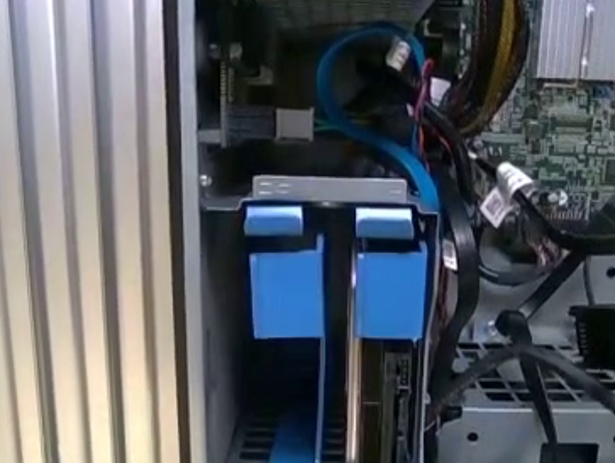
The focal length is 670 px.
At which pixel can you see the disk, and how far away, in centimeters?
(385, 421), 20.8 centimeters

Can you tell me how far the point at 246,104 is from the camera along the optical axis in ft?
0.712

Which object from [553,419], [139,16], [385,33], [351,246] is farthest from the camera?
[139,16]

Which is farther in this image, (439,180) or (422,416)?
(439,180)

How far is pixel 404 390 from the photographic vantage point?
0.206 meters

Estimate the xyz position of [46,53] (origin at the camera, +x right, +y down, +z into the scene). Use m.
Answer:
(-0.128, -0.087, 0.344)

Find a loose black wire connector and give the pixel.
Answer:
(605, 338)

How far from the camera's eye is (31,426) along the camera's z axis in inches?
14.70

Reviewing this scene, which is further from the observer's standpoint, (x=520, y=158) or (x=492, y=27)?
(x=520, y=158)

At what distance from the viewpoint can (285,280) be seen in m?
0.196

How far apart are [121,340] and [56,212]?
7.5 cm

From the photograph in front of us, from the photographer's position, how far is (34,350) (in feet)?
1.204

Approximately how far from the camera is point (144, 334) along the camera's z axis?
0.363 metres

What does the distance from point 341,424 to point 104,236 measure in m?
0.176

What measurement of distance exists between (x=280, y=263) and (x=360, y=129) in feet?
0.253

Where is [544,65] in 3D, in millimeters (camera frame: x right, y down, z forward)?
(110, -76, 310)

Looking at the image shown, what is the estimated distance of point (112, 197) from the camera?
0.354 meters

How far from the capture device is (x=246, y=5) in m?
0.207

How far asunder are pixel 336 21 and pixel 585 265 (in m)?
0.192
